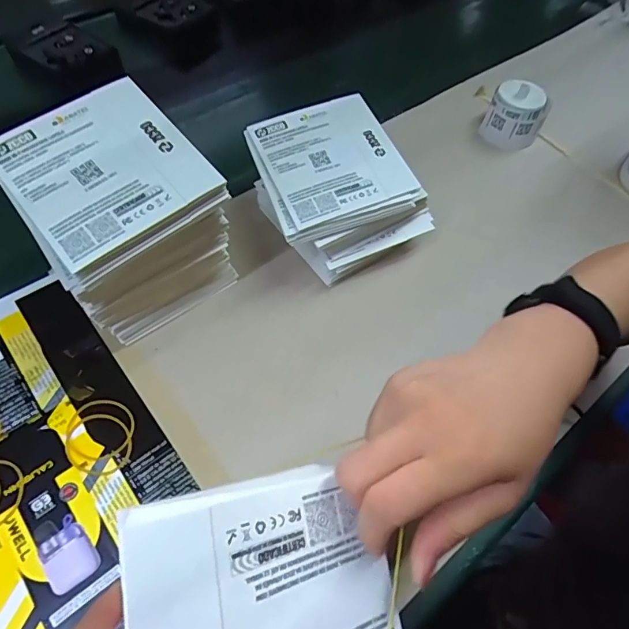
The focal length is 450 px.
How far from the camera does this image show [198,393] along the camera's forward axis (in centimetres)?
36.3

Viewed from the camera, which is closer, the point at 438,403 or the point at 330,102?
the point at 438,403

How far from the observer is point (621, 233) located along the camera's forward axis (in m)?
0.513

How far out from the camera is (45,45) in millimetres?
569

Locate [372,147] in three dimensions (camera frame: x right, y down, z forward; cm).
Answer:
(5.0, -14.5, 39.2)

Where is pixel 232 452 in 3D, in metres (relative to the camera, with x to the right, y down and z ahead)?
(-0.062, 0.104, 0.342)

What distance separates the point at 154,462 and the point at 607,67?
80.1 cm

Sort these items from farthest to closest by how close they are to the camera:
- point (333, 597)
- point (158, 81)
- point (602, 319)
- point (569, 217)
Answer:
point (158, 81) > point (569, 217) > point (602, 319) > point (333, 597)

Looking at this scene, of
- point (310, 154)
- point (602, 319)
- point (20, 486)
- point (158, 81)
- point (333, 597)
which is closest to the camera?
point (333, 597)

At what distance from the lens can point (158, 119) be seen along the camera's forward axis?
1.030 ft

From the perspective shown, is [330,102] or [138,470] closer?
[138,470]

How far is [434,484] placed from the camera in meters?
0.168

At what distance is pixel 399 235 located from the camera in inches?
16.39

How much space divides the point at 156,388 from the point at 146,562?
227mm

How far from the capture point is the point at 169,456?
0.335 m

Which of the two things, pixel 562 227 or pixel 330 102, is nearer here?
pixel 330 102

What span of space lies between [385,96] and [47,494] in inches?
43.96

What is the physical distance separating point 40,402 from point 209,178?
218 millimetres

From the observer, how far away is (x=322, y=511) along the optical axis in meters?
0.191

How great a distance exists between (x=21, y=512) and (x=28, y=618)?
65mm

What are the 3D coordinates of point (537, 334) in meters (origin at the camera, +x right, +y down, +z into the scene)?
(0.114, 0.010, 0.231)

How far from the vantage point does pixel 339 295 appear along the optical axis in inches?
16.93

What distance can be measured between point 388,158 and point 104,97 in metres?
0.224
